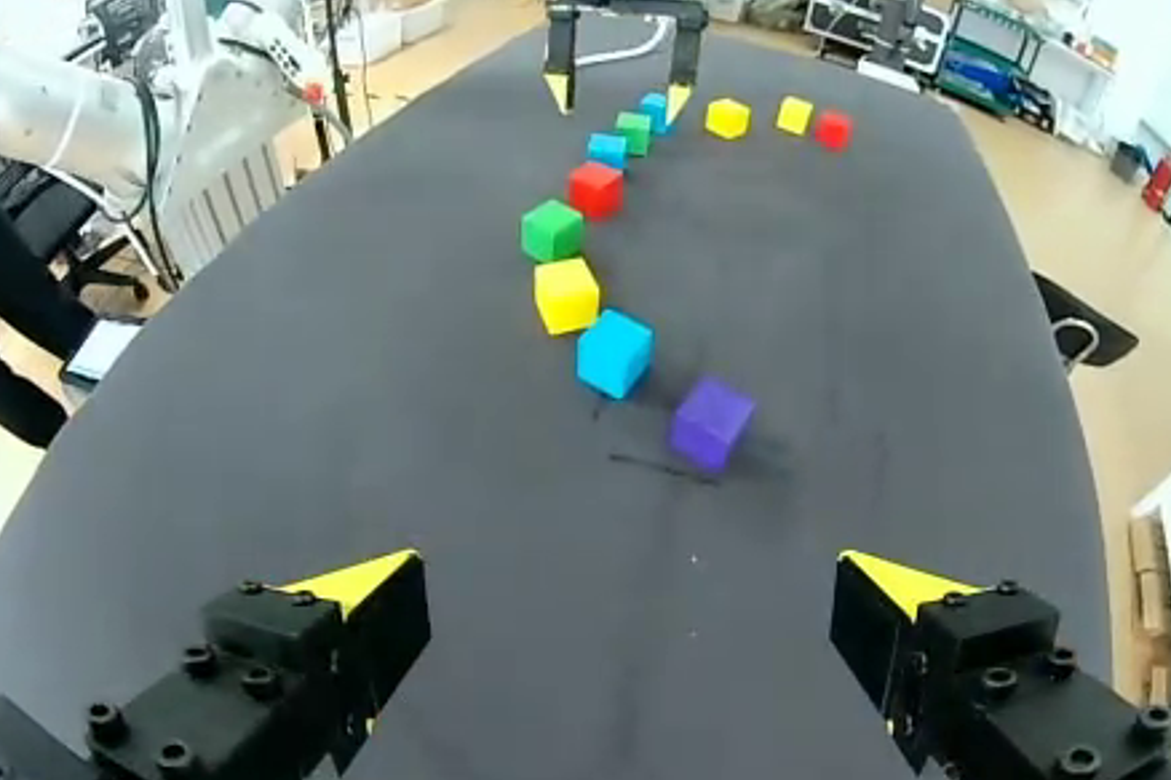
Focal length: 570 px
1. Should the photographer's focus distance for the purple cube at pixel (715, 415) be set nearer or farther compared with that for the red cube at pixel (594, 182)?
Nearer
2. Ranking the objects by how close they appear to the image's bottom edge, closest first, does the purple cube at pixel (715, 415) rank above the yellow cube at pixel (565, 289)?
Yes
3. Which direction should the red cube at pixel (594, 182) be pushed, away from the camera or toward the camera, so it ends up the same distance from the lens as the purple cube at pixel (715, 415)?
Toward the camera
